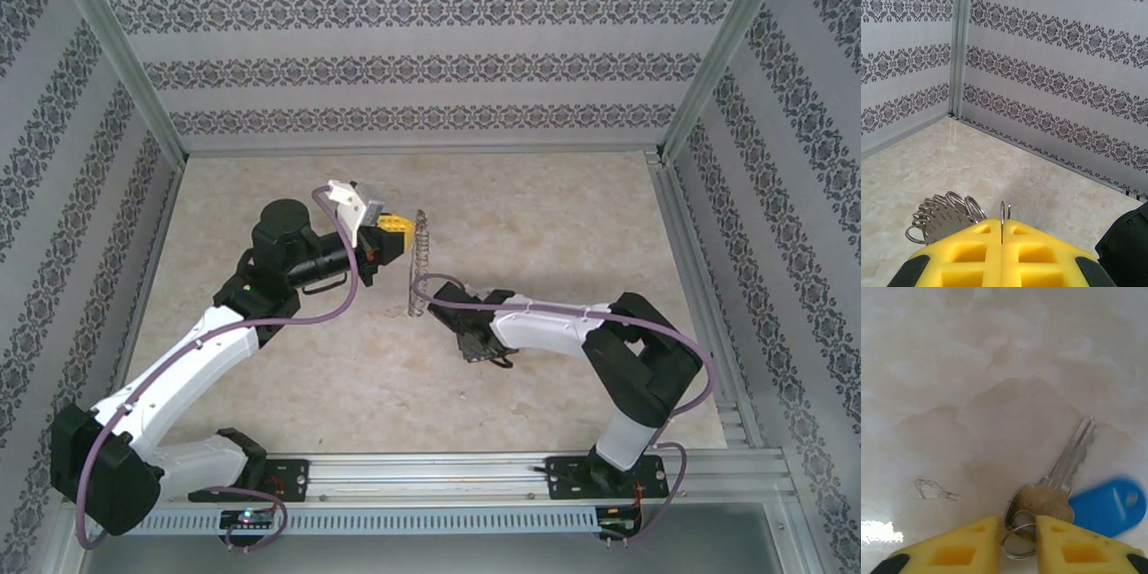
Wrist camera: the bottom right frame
**Question:** How far does the TCP still need to travel forward to reach the level of the blue plastic tag located at (1109,506) in mm?
**Answer:** 11 millimeters.

**Question:** In the wrist view, how should the gripper be shifted to sit in line with the silver key located at (1068,463) in mm?
**Answer:** 19 millimeters right; 19 millimeters up.

**Question:** what is distance of the silver key located at (1068,463) to the camera
Report lengths in mm.
**Answer:** 98 millimeters.

